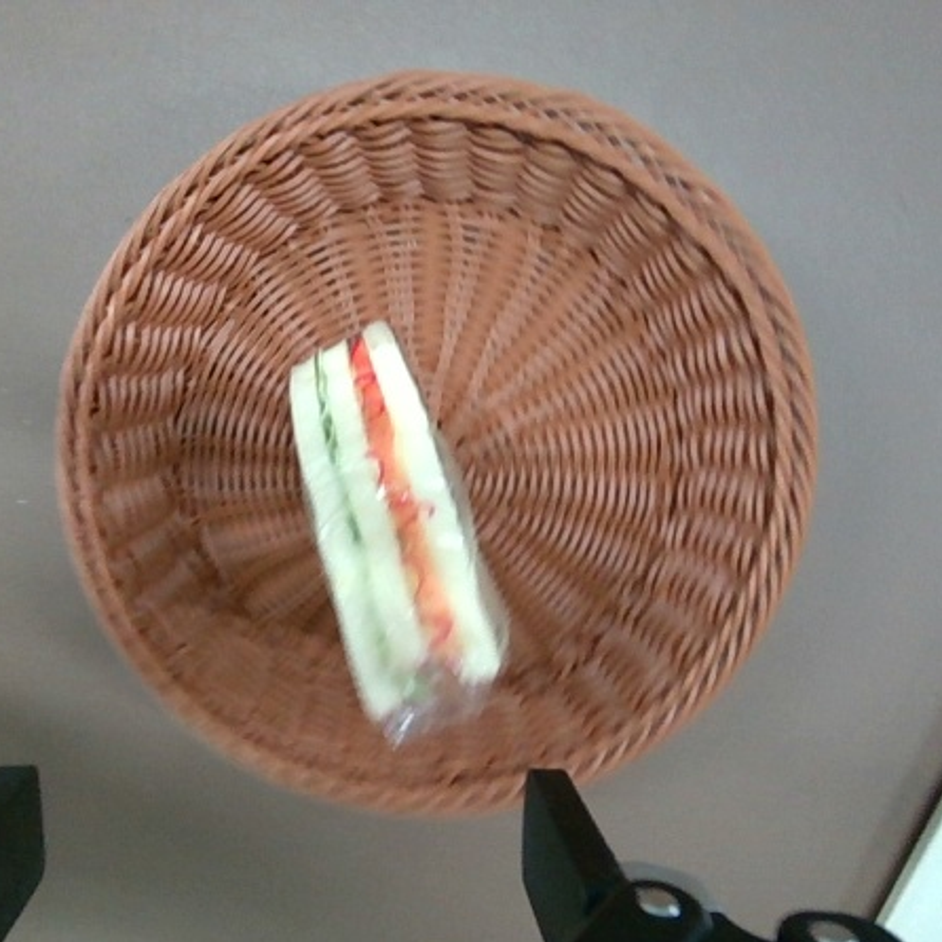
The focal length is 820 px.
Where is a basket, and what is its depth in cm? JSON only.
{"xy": [662, 341], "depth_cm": 33.6}
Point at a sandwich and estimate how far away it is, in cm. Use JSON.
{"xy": [398, 539], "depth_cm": 28.0}
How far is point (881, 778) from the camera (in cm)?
39.8
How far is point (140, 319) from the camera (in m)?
0.321
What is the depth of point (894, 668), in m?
0.383
